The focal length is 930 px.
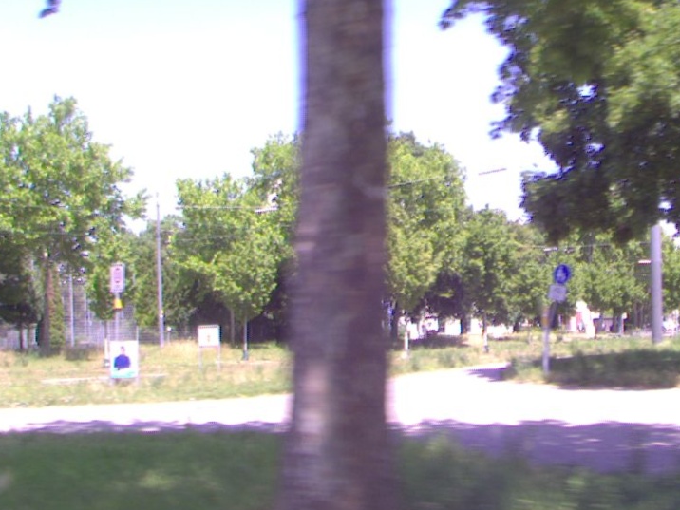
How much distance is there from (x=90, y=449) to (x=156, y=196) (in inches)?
1664

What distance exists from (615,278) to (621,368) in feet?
182

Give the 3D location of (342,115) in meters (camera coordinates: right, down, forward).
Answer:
(0.03, -0.68, 4.87)

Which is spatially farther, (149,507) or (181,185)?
(181,185)

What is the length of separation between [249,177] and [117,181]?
15070 millimetres

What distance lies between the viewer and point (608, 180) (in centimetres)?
2151

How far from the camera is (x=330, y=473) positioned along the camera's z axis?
186 inches

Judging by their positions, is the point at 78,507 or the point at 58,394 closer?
the point at 78,507

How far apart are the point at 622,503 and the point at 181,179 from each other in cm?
5621

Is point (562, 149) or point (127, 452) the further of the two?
point (562, 149)

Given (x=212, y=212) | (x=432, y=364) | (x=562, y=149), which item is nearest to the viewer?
(x=562, y=149)

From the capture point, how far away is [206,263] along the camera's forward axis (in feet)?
194

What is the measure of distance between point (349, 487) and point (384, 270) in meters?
1.11

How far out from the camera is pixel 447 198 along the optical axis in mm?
64905

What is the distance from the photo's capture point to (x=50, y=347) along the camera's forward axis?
5477 cm

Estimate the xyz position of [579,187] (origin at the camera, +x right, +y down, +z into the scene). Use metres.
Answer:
(5.62, -1.53, 21.48)

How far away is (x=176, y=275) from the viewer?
70.5 meters

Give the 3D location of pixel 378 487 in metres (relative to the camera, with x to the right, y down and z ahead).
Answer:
(0.20, 1.15, 4.74)

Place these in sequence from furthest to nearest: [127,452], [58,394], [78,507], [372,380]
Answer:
[58,394] > [127,452] > [78,507] > [372,380]

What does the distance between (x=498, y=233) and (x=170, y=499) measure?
38.6 meters

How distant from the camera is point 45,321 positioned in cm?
6416

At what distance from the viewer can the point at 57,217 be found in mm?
51372

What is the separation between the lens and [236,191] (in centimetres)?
6077
